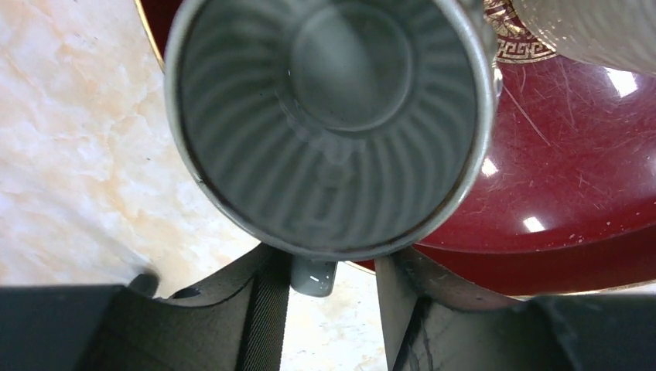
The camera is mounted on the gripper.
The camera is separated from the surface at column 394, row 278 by nine centimetres.
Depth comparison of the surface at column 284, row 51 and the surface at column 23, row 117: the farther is the surface at column 23, row 117.
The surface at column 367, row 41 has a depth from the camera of nine centimetres.
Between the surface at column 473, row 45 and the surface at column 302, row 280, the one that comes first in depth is the surface at column 473, row 45.
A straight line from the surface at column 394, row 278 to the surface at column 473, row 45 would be six centimetres long.
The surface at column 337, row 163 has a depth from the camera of ten centimetres.
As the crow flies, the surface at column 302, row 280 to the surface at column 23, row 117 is twenty centimetres.
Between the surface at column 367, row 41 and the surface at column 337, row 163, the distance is four centimetres.
